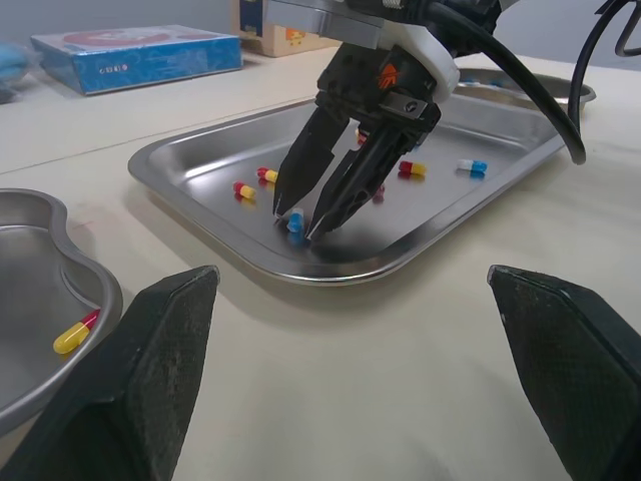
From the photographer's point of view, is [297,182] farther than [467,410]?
Yes

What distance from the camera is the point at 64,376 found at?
0.388ft

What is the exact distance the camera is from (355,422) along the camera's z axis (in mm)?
134

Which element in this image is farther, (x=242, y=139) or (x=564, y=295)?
(x=242, y=139)

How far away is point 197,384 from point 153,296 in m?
0.02

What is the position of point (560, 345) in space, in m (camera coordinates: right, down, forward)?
(0.043, 0.019, 0.071)

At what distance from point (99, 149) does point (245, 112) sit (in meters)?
0.15

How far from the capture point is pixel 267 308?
175 mm

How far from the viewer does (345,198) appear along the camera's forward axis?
199mm

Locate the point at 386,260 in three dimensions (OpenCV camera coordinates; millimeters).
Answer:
(26, 8, 166)

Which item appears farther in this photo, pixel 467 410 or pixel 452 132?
pixel 452 132

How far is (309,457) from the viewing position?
0.12m

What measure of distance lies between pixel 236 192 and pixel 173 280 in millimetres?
184

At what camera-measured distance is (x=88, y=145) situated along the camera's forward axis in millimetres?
342

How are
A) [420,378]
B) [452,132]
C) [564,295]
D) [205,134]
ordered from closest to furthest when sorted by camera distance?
[564,295], [420,378], [205,134], [452,132]

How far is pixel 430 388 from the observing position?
0.476 feet

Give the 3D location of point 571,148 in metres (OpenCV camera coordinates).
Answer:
(0.127, -0.048, 0.201)

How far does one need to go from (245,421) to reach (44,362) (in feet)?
0.27

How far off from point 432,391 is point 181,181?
21.8 centimetres

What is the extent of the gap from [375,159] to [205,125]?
248 millimetres

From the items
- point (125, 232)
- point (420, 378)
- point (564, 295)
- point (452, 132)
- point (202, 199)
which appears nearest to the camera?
point (564, 295)

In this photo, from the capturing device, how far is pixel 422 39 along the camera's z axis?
6.77 inches

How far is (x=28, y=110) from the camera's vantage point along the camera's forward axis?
0.42m
